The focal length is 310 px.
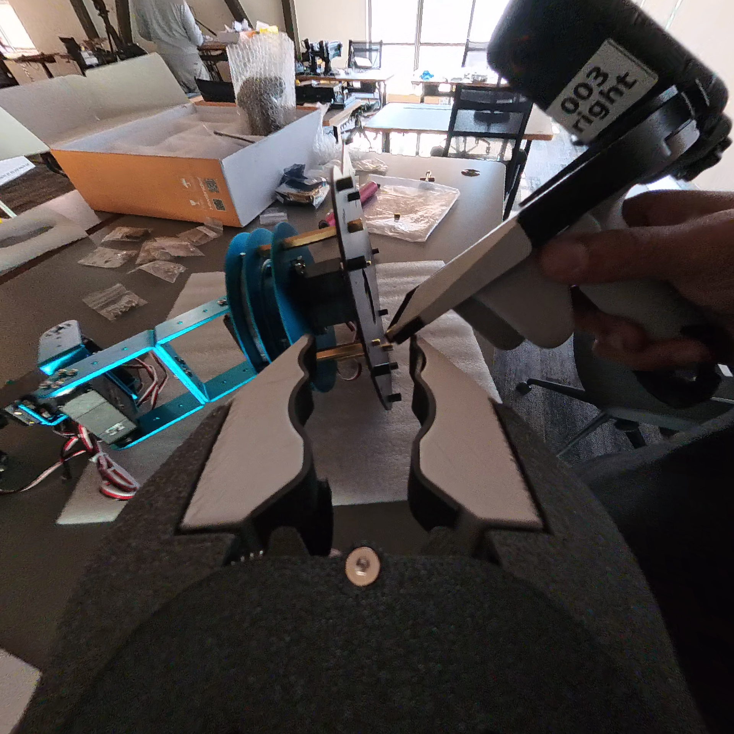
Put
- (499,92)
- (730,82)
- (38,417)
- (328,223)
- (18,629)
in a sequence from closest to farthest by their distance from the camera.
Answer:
(18,629) < (38,417) < (328,223) < (499,92) < (730,82)

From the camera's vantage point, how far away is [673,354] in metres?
0.15

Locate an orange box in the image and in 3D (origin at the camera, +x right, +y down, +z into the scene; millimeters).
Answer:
[159, 186], at (-296, -256, 438)

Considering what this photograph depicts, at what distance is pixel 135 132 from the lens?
54.3cm

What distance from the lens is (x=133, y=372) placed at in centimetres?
26.9

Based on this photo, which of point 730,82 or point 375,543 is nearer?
point 375,543

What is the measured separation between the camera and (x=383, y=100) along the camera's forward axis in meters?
3.76

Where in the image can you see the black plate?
(359,278)

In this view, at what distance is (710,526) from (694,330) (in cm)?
10.5

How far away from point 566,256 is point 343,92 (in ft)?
10.62

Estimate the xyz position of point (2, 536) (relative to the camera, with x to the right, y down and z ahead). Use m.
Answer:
(-0.232, 0.108, 0.196)

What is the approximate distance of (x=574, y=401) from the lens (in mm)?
1520

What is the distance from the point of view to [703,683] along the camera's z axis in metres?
0.14

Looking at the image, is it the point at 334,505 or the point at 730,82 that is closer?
the point at 334,505

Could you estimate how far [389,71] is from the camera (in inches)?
140.90

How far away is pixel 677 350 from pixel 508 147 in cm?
420.7

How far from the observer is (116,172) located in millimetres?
441

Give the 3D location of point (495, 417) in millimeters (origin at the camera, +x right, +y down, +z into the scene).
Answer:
(37, 14, 88)

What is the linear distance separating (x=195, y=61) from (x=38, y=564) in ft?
15.65
